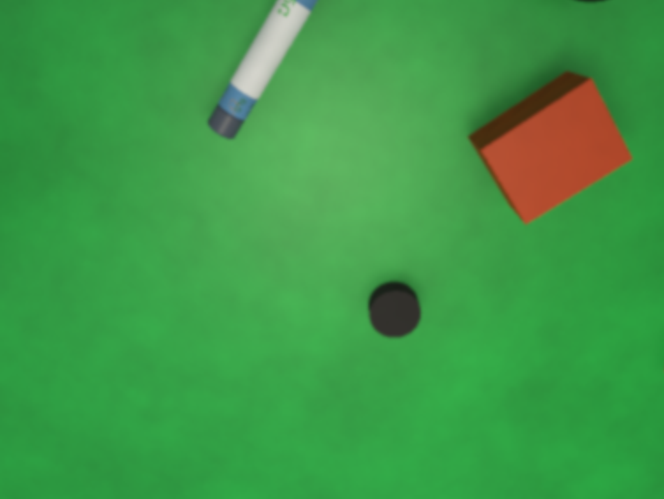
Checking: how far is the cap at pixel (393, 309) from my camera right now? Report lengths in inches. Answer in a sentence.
The distance between the lens and the cap at pixel (393, 309) is 13.1 inches.
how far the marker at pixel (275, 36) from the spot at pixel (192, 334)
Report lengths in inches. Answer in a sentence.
The distance separating the marker at pixel (275, 36) and the spot at pixel (192, 334) is roughly 6.3 inches.
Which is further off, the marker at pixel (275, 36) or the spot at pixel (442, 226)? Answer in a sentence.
From the camera's viewpoint, the farther of the marker at pixel (275, 36) and the spot at pixel (442, 226) is the spot at pixel (442, 226).
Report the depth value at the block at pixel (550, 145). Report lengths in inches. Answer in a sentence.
The camera is separated from the block at pixel (550, 145) by 11.2 inches.
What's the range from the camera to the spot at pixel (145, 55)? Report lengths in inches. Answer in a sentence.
Measured from the camera, the spot at pixel (145, 55) is 11.9 inches away.
